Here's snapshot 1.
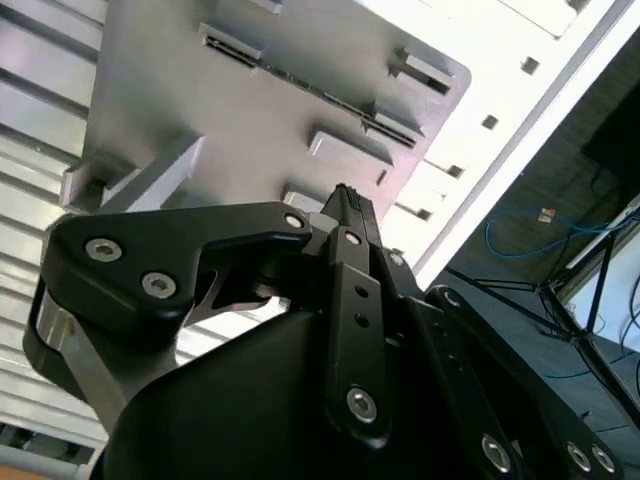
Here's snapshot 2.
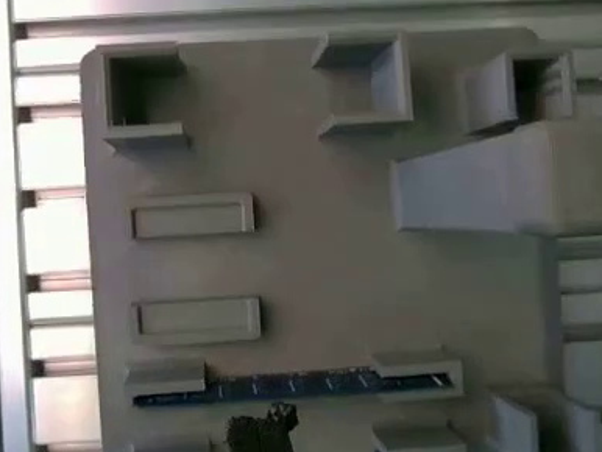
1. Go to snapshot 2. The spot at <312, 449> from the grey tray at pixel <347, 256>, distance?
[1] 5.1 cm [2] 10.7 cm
[2]
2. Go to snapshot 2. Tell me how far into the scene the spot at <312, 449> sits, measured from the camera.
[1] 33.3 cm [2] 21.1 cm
[1]
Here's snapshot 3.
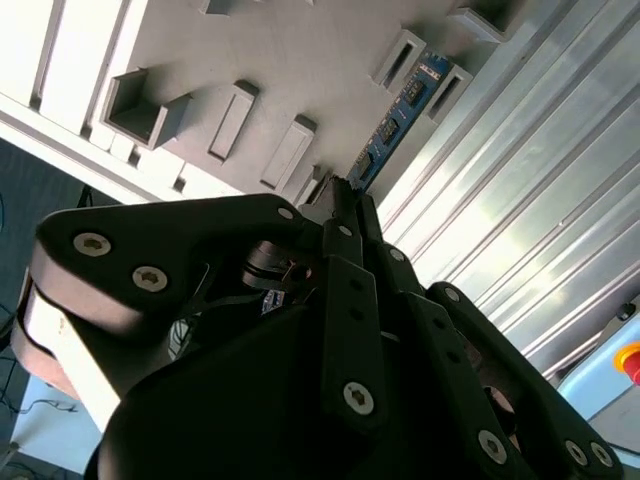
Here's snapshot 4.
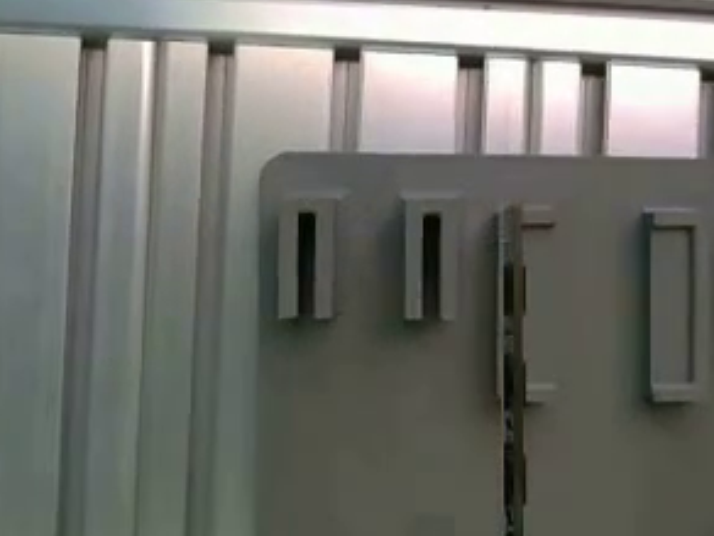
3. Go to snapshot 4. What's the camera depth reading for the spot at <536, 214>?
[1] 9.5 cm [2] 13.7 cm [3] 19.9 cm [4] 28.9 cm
[4]
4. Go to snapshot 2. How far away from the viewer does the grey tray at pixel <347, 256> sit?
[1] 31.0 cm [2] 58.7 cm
[1]
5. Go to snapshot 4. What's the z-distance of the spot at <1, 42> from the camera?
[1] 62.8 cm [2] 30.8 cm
[2]
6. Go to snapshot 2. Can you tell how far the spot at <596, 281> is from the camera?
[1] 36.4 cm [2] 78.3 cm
[1]
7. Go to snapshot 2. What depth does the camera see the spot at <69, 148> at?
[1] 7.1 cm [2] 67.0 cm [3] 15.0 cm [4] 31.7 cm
[4]
